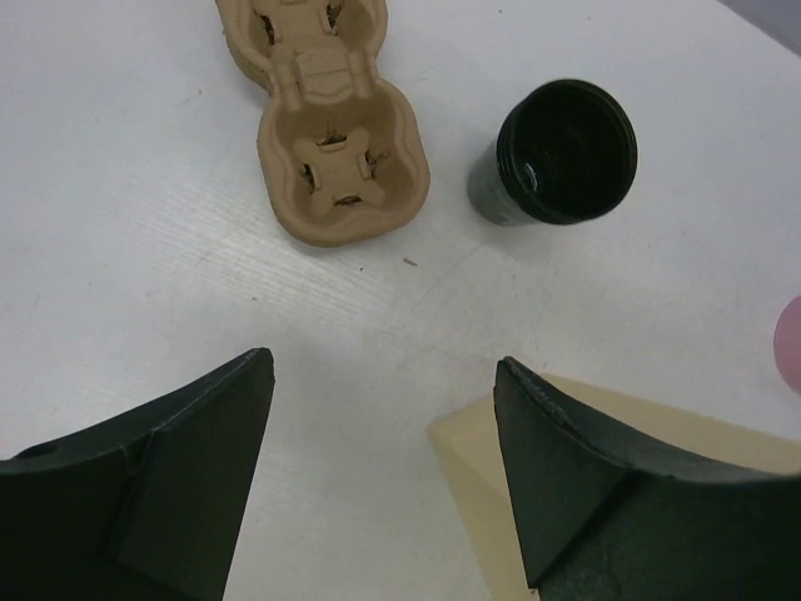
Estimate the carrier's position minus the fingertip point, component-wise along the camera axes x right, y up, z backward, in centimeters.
(-4.2, 14.4, -18.6)
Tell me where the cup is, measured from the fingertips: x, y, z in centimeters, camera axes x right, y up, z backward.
(12.3, 13.0, -21.2)
